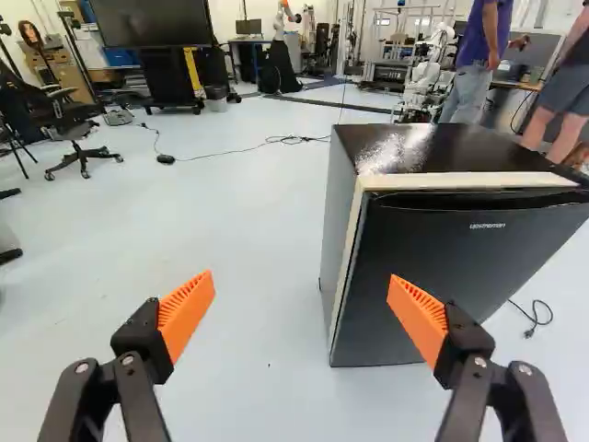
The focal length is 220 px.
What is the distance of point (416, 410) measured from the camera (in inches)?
29.32

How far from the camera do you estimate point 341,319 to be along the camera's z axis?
63.2 centimetres

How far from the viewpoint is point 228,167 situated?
85.57 inches

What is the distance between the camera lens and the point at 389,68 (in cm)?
487.2

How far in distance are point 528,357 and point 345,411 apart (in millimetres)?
816

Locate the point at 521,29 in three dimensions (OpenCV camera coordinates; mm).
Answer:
(2270, -2084, 2135)

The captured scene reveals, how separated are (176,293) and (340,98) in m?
5.401

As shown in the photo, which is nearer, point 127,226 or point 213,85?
point 127,226

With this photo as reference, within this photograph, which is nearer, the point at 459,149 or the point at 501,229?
the point at 501,229

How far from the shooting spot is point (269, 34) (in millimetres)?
5255

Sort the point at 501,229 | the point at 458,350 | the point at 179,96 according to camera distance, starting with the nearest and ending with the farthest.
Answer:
the point at 458,350
the point at 501,229
the point at 179,96

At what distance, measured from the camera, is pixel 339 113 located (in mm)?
3805

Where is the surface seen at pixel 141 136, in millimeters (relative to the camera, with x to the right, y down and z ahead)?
(-2109, -1219, 2837)

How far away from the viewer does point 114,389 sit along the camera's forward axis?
0.331 feet

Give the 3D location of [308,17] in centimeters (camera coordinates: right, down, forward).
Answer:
(14.9, -551.3, 560.3)

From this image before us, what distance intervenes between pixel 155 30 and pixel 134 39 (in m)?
0.301

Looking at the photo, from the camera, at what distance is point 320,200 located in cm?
173.5

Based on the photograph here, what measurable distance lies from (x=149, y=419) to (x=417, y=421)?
0.963 metres

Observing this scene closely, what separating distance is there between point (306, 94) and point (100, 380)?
19.284 feet

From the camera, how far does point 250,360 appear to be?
0.852 m

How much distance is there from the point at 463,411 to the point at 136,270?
146.6 cm

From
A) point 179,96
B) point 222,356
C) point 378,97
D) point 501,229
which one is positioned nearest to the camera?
point 501,229

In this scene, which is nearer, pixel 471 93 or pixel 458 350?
pixel 458 350
